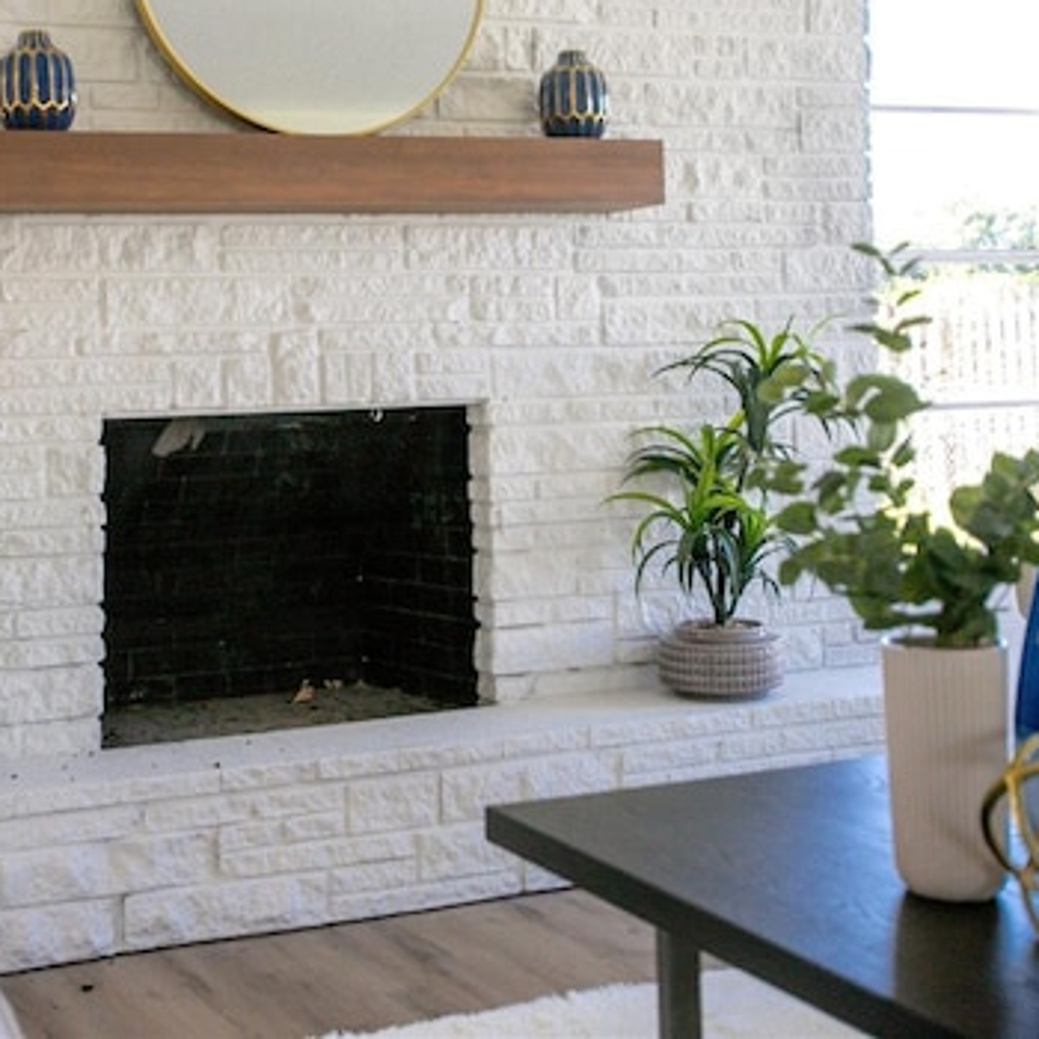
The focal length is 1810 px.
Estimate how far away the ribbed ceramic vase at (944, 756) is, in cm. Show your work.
Edges: (944, 647), (949, 902)
Physical span: about 25.0 cm
Span in the image = sqrt((949 - 944)^2 + (902 - 647)^2) = 255 px
Depth = focal length * physical span / span in the image = 1810 * 25.0 / 255 = 177.5 cm
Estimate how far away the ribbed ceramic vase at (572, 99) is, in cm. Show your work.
Edges: (572, 49), (572, 138)
Physical span: about 18.3 cm
Span in the image = 138 - 49 = 89 px
Depth = focal length * physical span / span in the image = 1810 * 18.3 / 89 = 372.2 cm
